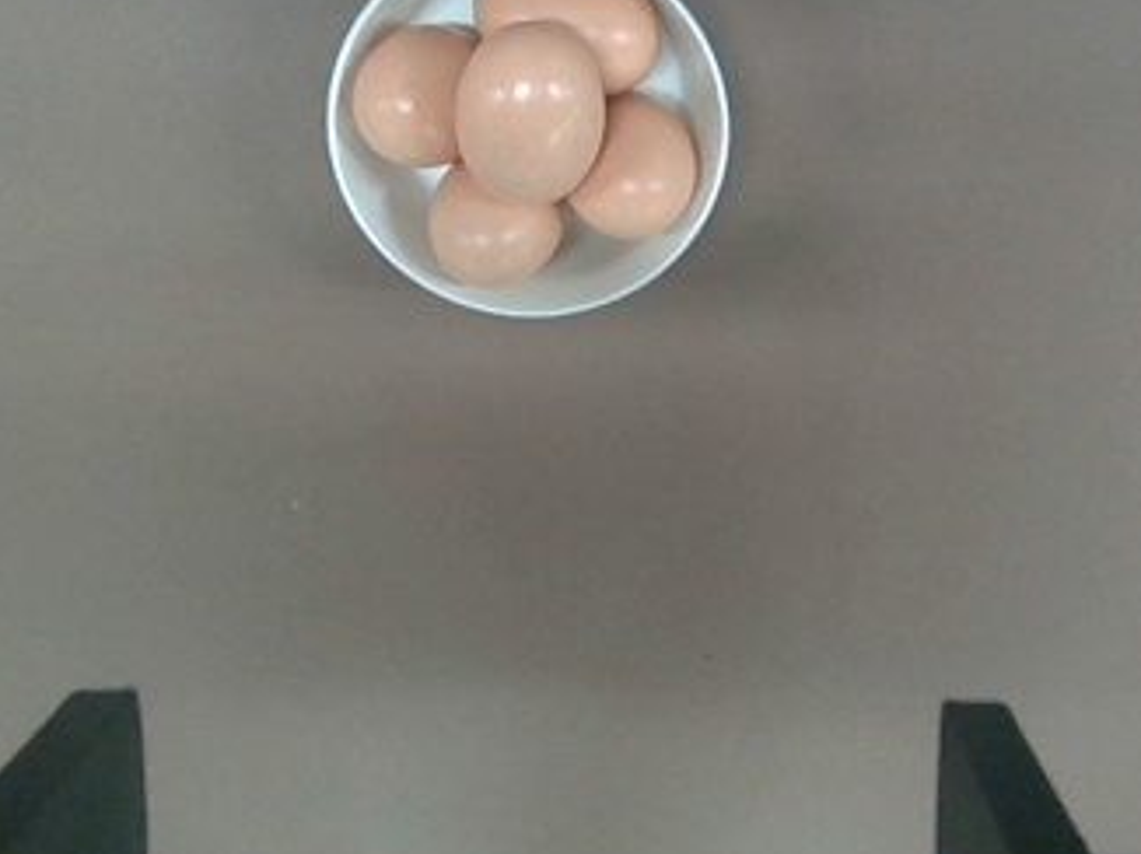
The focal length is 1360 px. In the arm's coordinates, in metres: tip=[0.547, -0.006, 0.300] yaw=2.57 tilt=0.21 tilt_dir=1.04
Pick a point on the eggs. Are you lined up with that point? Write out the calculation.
Eggs: at (530, 110)
Spot straight below the gripper: (586, 179)
Offset right in the image ~ -0.014 m
Offset up in the image ~ 0.024 m
Image right, in the arm's axes = (cos(yaw), sin(yaw)) = (cos(2.57), sin(2.57)) = (-0.841, 0.541)
Image up, in the arm's axes = (-sin(yaw), cos(yaw)) = (-0.541, -0.841)
Move = offset right * image right + offset up * image up = -0.014 * (-0.841, 0.541) + 0.024 * (-0.541, -0.841) = (-0.001, -0.028) m
Goal = tip + move = (0.547, -0.006) + (-0.001, -0.028) = (0.546, -0.034) m
Length of the move = sqrt((-0.001)**2 + (-0.028)**2) = 0.028 m
Lined up (within 0.02 m)? 0.028 >= 0.02, so no
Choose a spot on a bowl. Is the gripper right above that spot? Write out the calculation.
Bowl: at (687, 222)
Spot straight below the gripper: (586, 179)
Offset right in the image ~ 0.030 m
Offset up in the image ~ -0.020 m
Image right, in the arm's axes = (cos(yaw), sin(yaw)) = (cos(2.57), sin(2.57)) = (-0.841, 0.541)
Image up, in the arm's axes = (-sin(yaw), cos(yaw)) = (-0.541, -0.841)
Move = offset right * image right + offset up * image up = 0.030 * (-0.841, 0.541) + (-0.020) * (-0.541, -0.841) = (-0.014, 0.033) m
Goal = tip + move = (0.547, -0.006) + (-0.014, 0.033) = (0.533, 0.027) m
Length of the move = sqrt((-0.014)**2 + 0.033**2) = 0.036 m
Lined up (within 0.02 m)? 0.036 >= 0.02, so no
